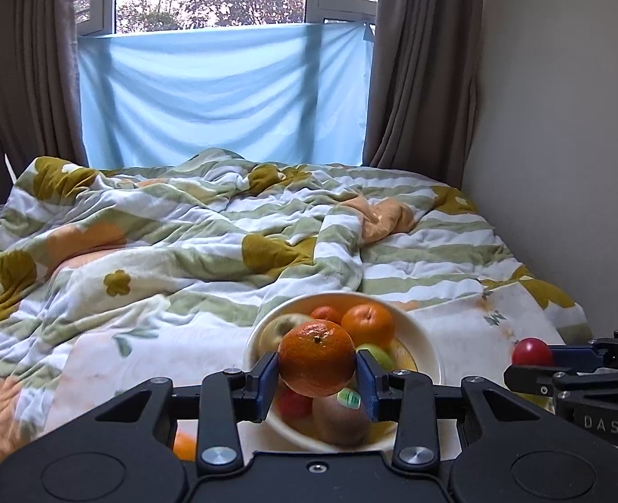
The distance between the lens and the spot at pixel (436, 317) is 16.6 inches.
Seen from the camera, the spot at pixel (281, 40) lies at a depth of 47.5 inches.
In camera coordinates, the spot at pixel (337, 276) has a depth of 25.5 inches.
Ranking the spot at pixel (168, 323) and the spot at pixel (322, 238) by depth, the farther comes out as the spot at pixel (322, 238).
